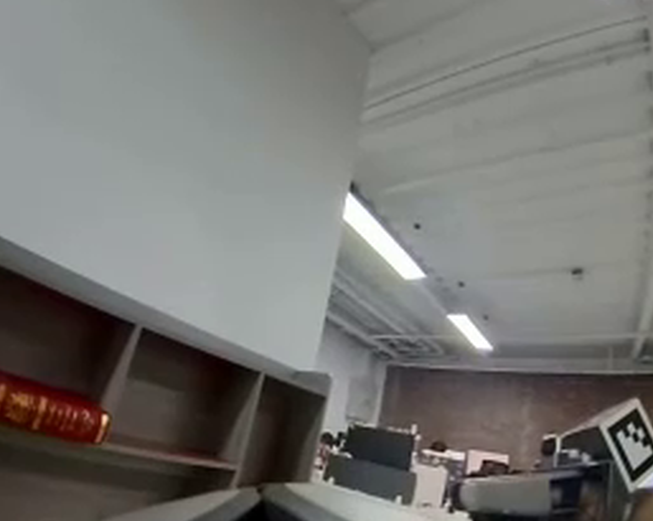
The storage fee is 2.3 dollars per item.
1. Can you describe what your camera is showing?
A tilted view shows a shelf unit with a red and gold object in it, a plain pale wall, a high white ceiling, and a cluttered work area with a black-and-white marker on a box-like object.
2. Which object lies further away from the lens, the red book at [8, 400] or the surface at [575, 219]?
The surface at [575, 219]
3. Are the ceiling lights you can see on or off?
Switched on
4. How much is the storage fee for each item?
The storage fee is 2.3 dollars per item.
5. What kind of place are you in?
You are in an indoor, office-like space.
